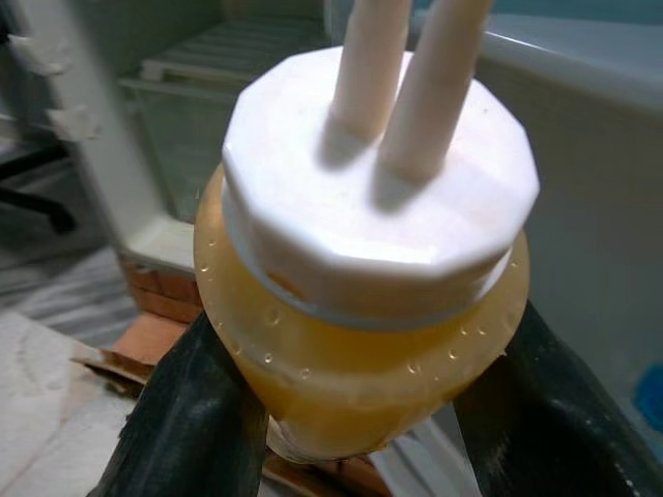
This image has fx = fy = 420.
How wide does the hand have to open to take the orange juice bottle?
Around 2.0 inches across.
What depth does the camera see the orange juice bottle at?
It's 2.1 inches away.
